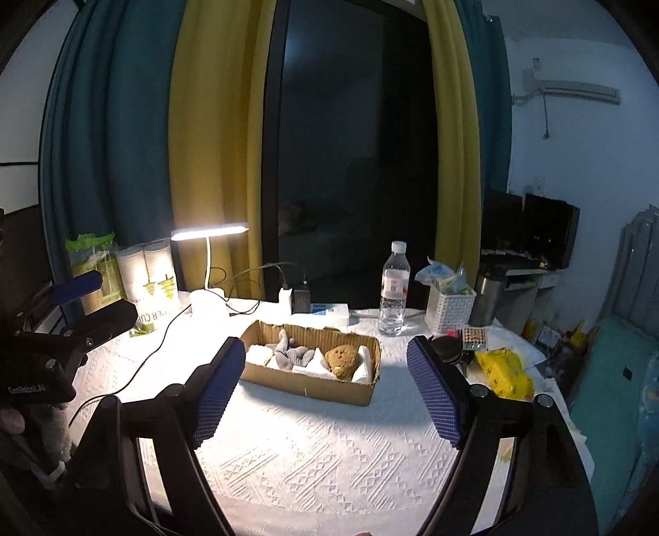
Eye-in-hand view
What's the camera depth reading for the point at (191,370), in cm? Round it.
44 centimetres
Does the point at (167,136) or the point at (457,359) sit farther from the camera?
the point at (167,136)
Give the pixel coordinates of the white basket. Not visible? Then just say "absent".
(448,311)
